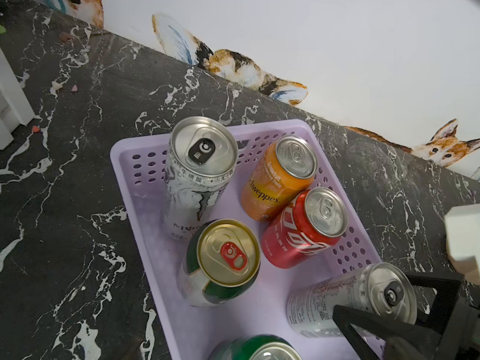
If the camera wanted to lean toward the tall silver can at (327, 306), which way would it lean, left or right?
right

Which of the tall silver can at (327, 306) or the gold-topped green can at (222, 258) could be slid right, as the camera sees it, without getting any closer to the other?
the tall silver can

Printing this photo line by line beginning at the top, would the tall silver can at (327, 306) start printing earlier than the red can at (304, 231)?
no

Reading across the image the way English is read, which one comes later, the red can at (304, 231) or the gold-topped green can at (222, 258)?
the red can

A scanner reads this picture one horizontal line at a time, beginning with the top line. Which of the tall silver can at (327, 306) or the red can at (304, 231) does it reach first?
the red can

